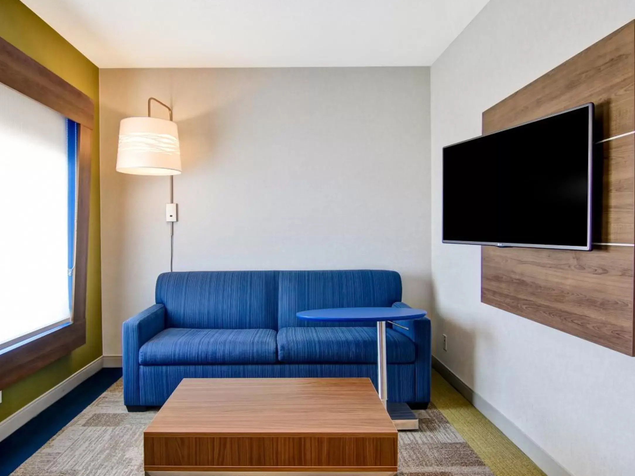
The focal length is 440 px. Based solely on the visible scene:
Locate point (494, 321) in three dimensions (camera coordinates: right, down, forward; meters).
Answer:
(1.05, 0.50, 2.70)

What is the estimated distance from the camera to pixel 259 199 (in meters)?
3.72

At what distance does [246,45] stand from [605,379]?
2.98 metres

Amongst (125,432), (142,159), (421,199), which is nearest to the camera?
(125,432)

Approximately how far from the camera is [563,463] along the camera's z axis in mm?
2061

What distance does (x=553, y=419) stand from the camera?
2.13 m

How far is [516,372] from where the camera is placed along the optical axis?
8.03ft

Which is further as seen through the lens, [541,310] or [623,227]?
[541,310]

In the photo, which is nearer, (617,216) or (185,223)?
(617,216)

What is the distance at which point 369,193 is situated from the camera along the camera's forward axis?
3.78 m

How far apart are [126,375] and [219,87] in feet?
7.84

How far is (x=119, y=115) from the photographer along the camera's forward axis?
3.68 metres

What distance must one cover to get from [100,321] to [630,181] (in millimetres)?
3705

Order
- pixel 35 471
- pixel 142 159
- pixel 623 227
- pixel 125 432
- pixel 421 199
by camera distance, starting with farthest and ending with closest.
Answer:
pixel 421 199, pixel 142 159, pixel 125 432, pixel 35 471, pixel 623 227

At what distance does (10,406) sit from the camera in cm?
250

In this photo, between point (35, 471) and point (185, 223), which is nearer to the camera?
point (35, 471)

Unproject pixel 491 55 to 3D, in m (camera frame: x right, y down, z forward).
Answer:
(1.03, -1.08, 2.73)

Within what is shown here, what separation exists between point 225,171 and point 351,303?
1507 millimetres

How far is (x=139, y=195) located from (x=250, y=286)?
48.9 inches

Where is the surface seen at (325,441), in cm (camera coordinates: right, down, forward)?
(3, 76, 165)

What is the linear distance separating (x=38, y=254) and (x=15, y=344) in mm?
574

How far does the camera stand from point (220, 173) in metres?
3.70

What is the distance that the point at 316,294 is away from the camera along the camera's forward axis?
136 inches
